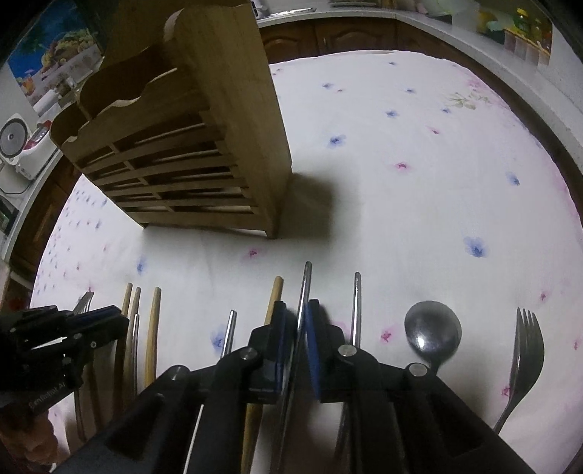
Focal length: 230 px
Input: How far is the spot at [111, 270] from me, looking through this camera (cm)?
Output: 17.3cm
Input: Is the spot at [468, 306] at a shallower depth than the spot at [174, 280]? Reply YES or NO.
Output: YES
Input: Which of these is closer to the viewer: the spot at [327, 274] or the spot at [140, 123]?
Output: the spot at [140, 123]
Input: Find the distance between the spot at [372, 344] and the camera. [cm]
Output: 10.7cm
